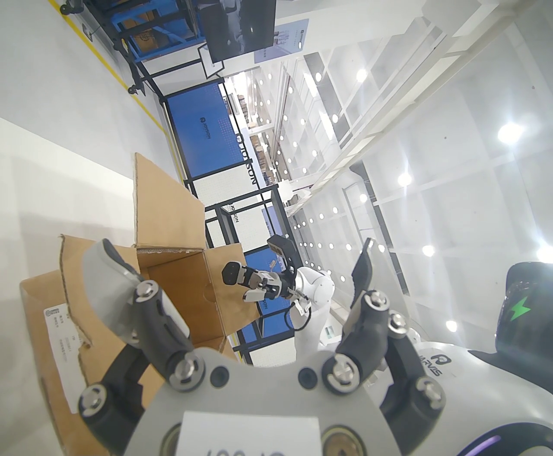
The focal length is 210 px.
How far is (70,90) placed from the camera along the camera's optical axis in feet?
4.360

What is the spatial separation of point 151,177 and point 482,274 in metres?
5.481

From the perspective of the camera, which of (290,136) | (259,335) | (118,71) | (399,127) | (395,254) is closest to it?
(259,335)

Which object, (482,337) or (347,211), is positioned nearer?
(482,337)

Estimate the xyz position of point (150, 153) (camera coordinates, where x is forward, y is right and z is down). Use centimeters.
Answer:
(255.3, -143.3, -98.1)

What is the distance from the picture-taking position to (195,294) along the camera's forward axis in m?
0.525

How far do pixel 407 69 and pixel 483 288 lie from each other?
4287 millimetres

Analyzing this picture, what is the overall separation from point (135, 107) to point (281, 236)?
9.977 feet

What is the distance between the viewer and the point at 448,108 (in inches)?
134.92

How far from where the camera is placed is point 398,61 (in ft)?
11.487

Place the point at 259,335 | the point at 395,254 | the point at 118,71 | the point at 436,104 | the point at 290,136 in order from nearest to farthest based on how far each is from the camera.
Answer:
the point at 259,335
the point at 118,71
the point at 436,104
the point at 395,254
the point at 290,136

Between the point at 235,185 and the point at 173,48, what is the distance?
2.022 m

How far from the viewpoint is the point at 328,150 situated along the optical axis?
5568mm

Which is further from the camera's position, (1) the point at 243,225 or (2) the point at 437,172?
(2) the point at 437,172

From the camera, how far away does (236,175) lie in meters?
3.542

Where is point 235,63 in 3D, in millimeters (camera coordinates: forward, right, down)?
(3161, -463, -2653)

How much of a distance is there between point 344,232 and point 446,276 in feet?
9.120

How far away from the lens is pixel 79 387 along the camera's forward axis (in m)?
0.220

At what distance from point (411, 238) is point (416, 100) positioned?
2.852m

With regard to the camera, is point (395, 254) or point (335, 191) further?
point (335, 191)

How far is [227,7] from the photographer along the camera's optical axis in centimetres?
188.2

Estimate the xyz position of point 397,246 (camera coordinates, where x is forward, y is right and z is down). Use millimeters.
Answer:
(4984, 3255, 364)

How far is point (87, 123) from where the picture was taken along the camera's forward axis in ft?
4.769
